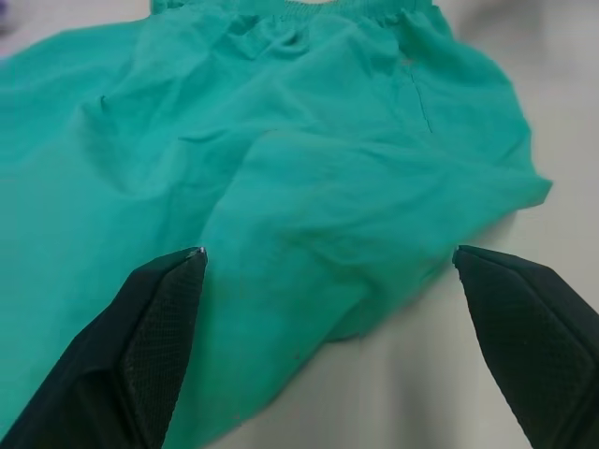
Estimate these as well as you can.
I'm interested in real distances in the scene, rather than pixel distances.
Input: Could you work out the distance between point [152, 99] and point [243, 51]?
Output: ~7.2 cm
Input: Please report the distance between the lens and point [243, 51].
Output: ~24.2 cm
Input: What's the depth to point [238, 35]?
Output: ~25.1 cm
Input: What's the extra depth of point [504, 21] beyond point [278, 337]?
Output: ~14.5 cm
Input: camera to point [431, 85] distance pls
Output: ~21.9 cm
